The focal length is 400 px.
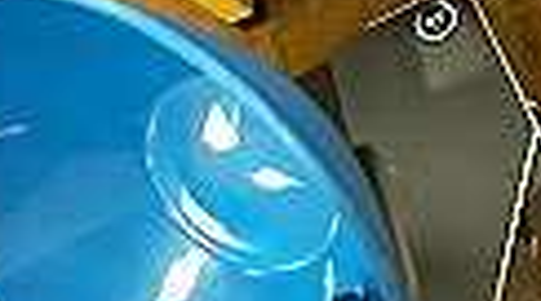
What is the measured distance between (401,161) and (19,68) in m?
0.451

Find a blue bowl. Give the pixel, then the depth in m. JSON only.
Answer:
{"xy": [135, 183], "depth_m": 0.196}

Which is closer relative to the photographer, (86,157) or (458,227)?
(86,157)

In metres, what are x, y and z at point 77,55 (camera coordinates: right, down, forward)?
(-0.069, -0.035, 0.150)

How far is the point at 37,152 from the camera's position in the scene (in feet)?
0.575

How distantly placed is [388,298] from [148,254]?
0.130 metres

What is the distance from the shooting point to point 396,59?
0.549 m

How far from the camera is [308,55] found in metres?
0.977

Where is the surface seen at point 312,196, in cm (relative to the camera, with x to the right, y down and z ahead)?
(1.8, 2.0, 17.2)

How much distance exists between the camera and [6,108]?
0.163 m

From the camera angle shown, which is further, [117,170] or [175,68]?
[117,170]

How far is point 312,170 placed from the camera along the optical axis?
95mm

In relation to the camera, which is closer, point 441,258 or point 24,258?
point 24,258

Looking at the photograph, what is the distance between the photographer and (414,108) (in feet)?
1.705

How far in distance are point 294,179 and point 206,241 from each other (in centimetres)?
6.1

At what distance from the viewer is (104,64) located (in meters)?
0.155

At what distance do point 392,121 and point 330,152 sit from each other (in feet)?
1.500

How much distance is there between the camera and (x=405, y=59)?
1.775 ft
